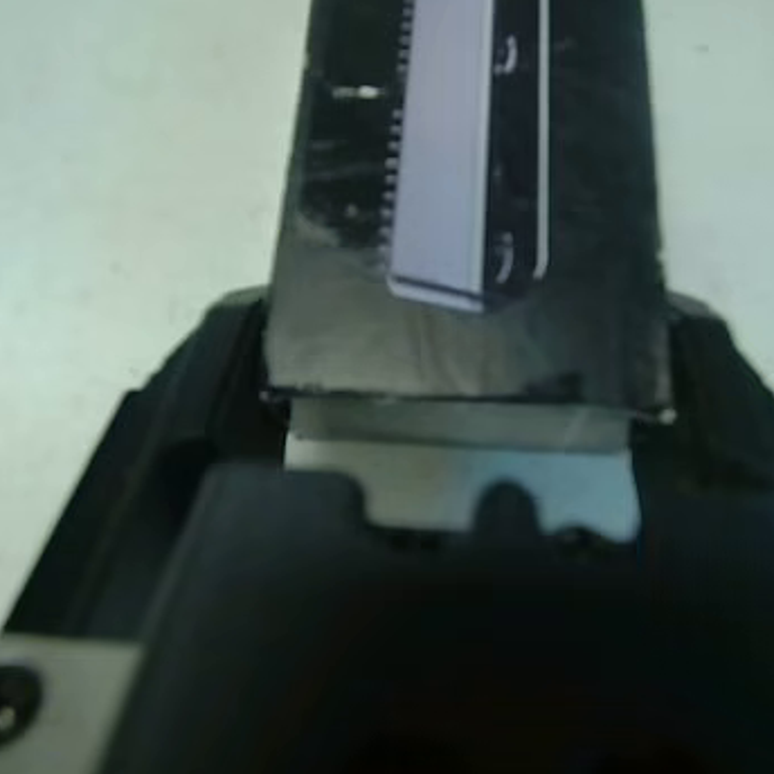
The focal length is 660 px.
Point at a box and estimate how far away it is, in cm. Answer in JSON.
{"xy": [464, 293], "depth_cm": 9.0}
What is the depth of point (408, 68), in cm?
10.2
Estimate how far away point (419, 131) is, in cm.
9.9
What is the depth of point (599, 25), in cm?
10.6
